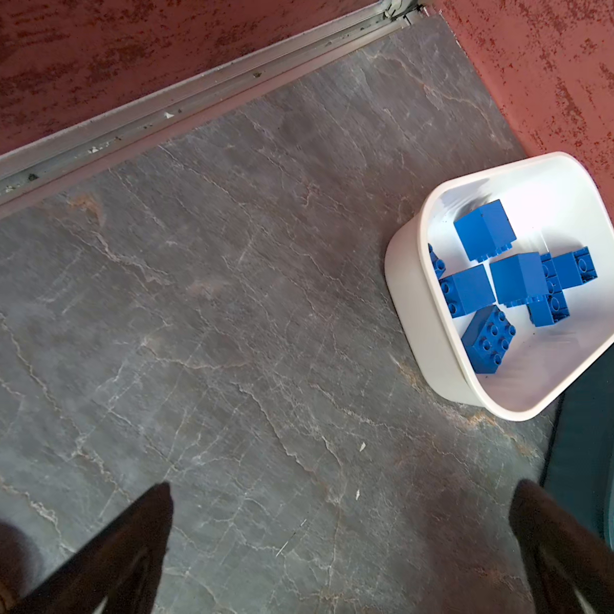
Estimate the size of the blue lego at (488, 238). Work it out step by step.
Real size ≈ 4.2 cm
Opposite edges: (475, 209), (496, 256)
Size in pixels = √((496 - 475)² + (256 - 209)²) = 51 px
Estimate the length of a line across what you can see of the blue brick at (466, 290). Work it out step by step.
Real size ≈ 3.0 cm
Opposite edges: (460, 272), (474, 310)
Size in pixels = √((474 - 460)² + (310 - 272)²) = 40 px
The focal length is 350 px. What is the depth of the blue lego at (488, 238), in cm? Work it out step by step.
Distance = focal length × real size / size in pixels = 350 × 4.2 / 51 = 28.8 cm
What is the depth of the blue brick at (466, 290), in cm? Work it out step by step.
Distance = focal length × real size / size in pixels = 350 × 3.0 / 40 = 26.2 cm
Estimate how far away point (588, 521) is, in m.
0.265
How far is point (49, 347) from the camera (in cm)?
18.0
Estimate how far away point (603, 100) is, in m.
0.361
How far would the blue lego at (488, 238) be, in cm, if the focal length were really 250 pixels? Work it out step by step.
Distance = focal length × real size / size in pixels = 250 × 4.2 / 51 = 20.6 cm
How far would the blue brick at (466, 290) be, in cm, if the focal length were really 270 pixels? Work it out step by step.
Distance = focal length × real size / size in pixels = 270 × 3.0 / 40 = 20.2 cm
